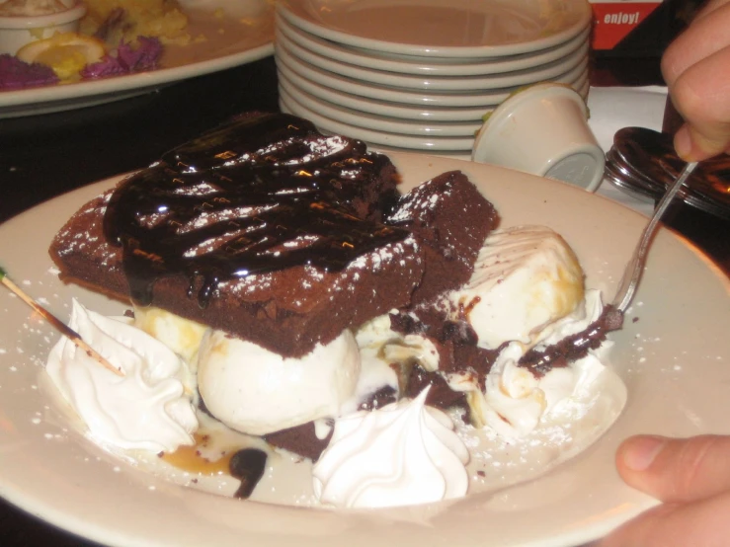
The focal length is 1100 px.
The silver utensil is how far from the camera?
[A] 2.82 m
[B] 0.82 m
[C] 1.52 m
[D] 0.44 m
D
Could you work out the distance between the vanilla ice cream scoop at pixel (275, 383) and the brownie at pixel (283, 217)?
[A] 0.06 m
[B] 0.09 m
A
What's the depth of the whipped cream swirl at pixel (393, 458) in this frame?
[A] 0.24 m
[B] 0.38 m
[C] 0.15 m
B
what is distance of pixel (407, 124) to the camera
[A] 1.63 m
[B] 2.82 m
[C] 0.55 m
[D] 0.95 m
C
Measure how far the whipped cream swirl at pixel (393, 458) and the silver utensil at pixel (645, 243) are from each other.
[A] 0.07 m
[B] 0.14 m
B
For the white plate at pixel (425, 62) and the vanilla ice cream scoop at pixel (275, 383), how much farther from the camera is the first?
[A] 0.29 m
[B] 0.13 m
B
